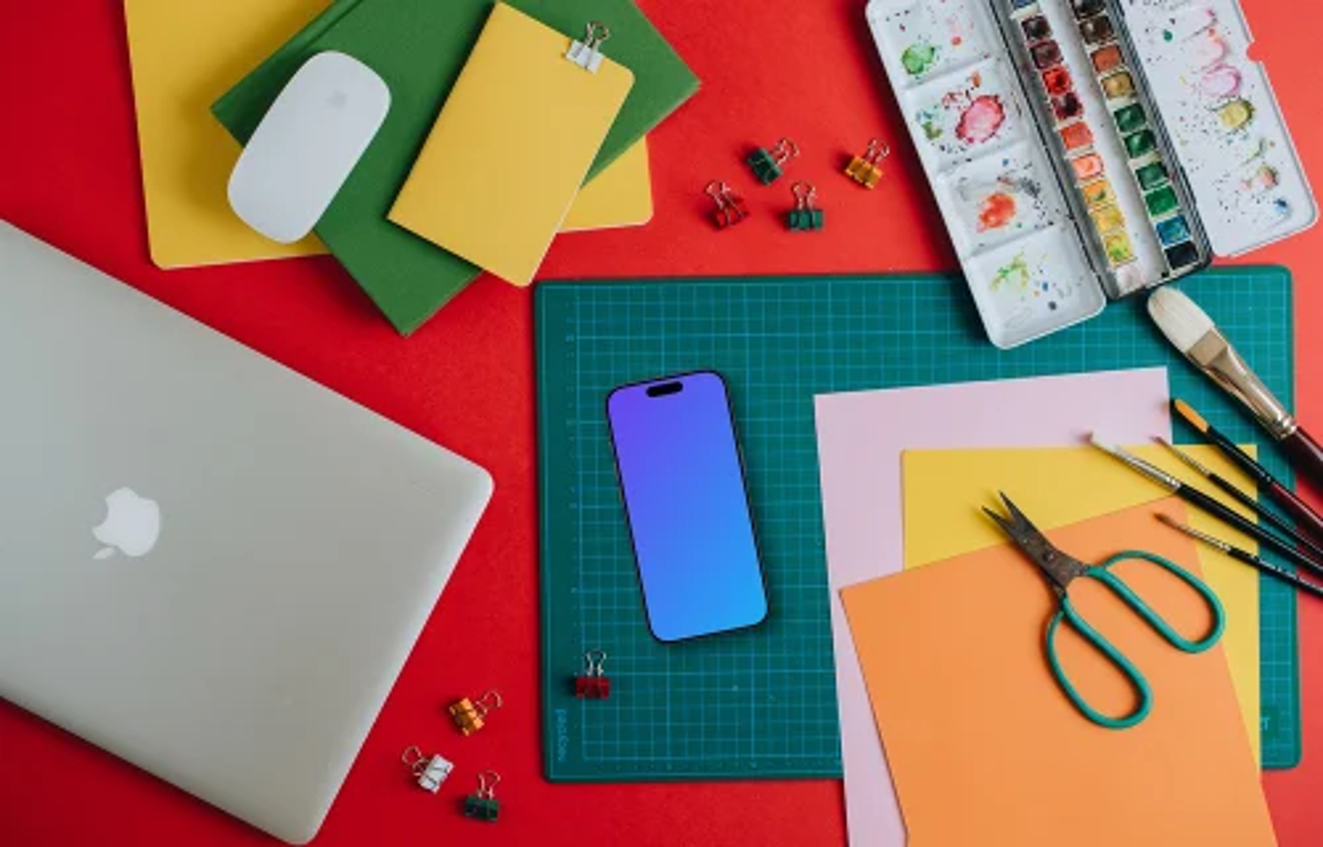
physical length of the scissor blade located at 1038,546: 0.07 meters
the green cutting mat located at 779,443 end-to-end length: 0.46 meters
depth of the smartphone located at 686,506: 1.22 meters
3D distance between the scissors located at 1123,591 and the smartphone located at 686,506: 0.26 meters
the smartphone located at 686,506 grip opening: 0.07 meters
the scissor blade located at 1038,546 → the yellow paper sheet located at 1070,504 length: 0.03 meters
